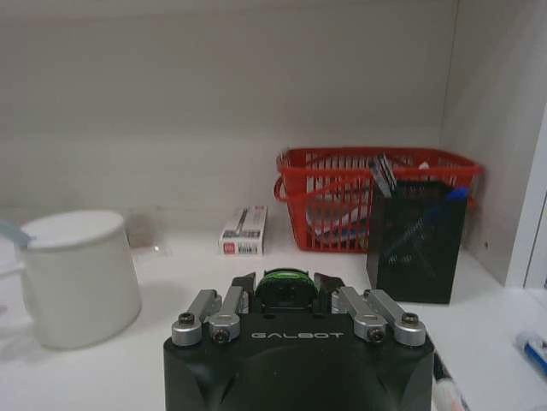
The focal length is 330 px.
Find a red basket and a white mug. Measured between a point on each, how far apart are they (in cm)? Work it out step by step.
Red basket: pixel (342, 201), depth ≈ 40.2 cm
White mug: pixel (76, 276), depth ≈ 26.2 cm
Offset in the image plane ≈ 24.8 cm
Depth offset = 40.2 - 26.2 = 14.0 cm
Distance = √(offset in the image plane² + depth offset²) = √(24.8² + 14.0²) = 28.5 cm
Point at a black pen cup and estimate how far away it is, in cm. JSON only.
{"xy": [415, 241], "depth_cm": 30.8}
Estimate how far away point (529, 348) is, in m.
0.252
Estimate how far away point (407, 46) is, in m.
0.500
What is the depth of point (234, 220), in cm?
50.2
